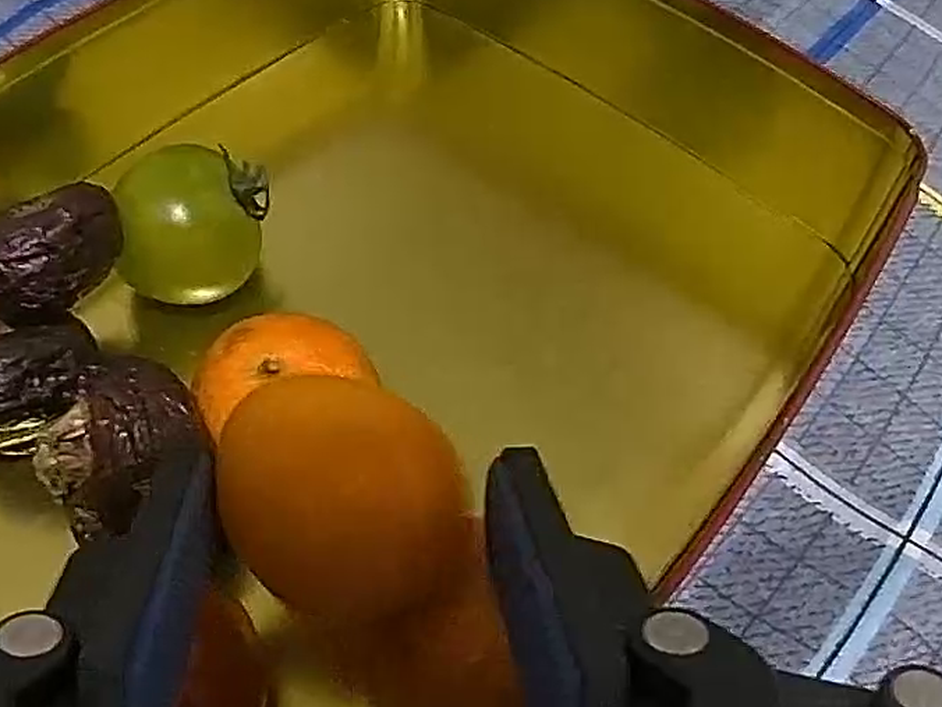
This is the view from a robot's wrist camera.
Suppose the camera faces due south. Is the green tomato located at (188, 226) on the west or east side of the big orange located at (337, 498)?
east
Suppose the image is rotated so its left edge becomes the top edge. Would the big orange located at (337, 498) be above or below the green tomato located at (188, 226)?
below
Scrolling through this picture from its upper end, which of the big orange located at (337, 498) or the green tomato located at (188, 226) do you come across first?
the green tomato
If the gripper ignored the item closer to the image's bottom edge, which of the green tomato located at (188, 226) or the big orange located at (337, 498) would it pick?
the green tomato
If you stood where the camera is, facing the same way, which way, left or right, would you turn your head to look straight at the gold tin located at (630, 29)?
right
